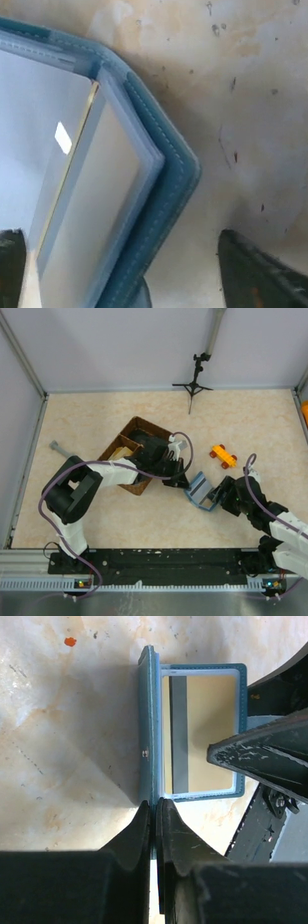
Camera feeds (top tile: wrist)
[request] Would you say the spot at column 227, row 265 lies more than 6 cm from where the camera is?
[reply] Yes
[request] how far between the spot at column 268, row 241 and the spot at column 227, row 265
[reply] Approximately 1.9 cm
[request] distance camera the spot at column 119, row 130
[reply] Approximately 12.2 cm
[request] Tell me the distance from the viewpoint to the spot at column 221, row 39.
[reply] Approximately 13.9 cm
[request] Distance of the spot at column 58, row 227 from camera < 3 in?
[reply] No
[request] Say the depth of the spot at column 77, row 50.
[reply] Approximately 14.3 cm
